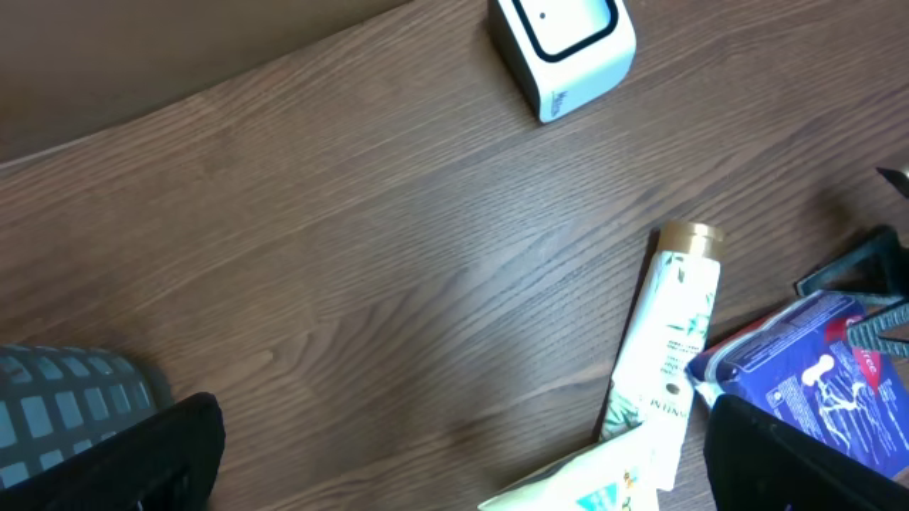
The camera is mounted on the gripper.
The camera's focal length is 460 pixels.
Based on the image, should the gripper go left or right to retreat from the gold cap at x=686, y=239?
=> left
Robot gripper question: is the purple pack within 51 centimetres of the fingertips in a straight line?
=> yes
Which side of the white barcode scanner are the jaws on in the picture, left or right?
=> left
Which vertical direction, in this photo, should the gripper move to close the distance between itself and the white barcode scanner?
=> up
